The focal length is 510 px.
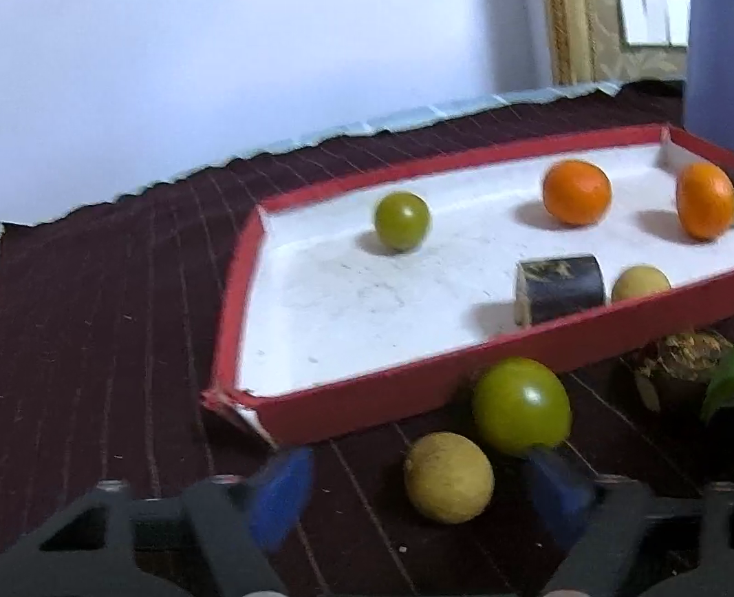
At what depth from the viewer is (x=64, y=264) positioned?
43.7cm

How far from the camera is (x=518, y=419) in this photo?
0.151m

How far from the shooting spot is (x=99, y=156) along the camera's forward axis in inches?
34.02

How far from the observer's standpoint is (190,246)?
386 millimetres

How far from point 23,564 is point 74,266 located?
42.7cm

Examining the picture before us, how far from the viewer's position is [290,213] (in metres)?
0.324

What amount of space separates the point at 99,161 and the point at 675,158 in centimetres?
93.3

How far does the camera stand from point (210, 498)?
8.9 centimetres

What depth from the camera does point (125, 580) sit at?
0.062m

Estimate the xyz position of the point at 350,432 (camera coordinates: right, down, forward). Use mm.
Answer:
(-6, 48, 182)

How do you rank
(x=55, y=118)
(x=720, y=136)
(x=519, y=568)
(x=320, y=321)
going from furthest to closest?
(x=55, y=118), (x=720, y=136), (x=320, y=321), (x=519, y=568)

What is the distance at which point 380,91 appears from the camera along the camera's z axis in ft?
2.761

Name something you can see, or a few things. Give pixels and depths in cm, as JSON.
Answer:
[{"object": "yellow fruit", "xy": [640, 284], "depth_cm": 19.0}, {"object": "red tray", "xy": [560, 346], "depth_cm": 17.4}, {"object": "small green fruit", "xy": [401, 222], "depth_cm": 28.6}, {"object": "dark cylinder", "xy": [556, 288], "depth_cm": 18.9}, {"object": "dark striped cloth", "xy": [78, 319], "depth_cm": 32.8}]

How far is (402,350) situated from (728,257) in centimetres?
18.5

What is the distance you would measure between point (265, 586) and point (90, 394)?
0.229 metres

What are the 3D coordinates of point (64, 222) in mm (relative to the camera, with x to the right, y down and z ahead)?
(-381, -99, 562)

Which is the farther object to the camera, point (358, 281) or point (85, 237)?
point (85, 237)
